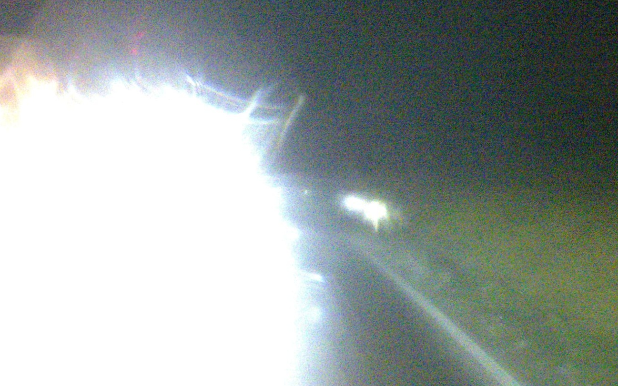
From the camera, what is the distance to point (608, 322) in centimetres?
1648

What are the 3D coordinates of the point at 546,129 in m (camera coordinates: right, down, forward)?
(5.46, -1.46, 37.51)

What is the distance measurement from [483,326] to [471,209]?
21.9m

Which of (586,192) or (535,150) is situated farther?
(535,150)

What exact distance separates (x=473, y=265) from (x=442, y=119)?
155 ft

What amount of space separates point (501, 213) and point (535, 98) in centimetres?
826

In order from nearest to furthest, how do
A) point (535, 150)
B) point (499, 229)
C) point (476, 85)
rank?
point (499, 229) → point (535, 150) → point (476, 85)

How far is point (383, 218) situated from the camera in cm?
3877

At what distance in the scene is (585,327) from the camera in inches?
652

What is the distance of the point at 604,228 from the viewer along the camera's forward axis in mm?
23329

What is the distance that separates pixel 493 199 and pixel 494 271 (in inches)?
510

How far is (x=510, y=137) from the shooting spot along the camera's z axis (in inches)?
1877

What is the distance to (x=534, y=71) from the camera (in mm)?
39996

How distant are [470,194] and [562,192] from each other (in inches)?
436

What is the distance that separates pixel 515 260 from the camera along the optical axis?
82.6 ft

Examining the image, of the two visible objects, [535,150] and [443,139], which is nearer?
[535,150]

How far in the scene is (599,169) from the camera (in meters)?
26.3

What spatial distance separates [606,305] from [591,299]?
1184 millimetres

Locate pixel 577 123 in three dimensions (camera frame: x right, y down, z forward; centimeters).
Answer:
(581, -150, 3528)

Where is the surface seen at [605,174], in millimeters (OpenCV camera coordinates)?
(4810, -296, 26444)

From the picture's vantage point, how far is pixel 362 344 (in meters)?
14.6

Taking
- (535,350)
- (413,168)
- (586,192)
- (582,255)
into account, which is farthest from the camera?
(413,168)
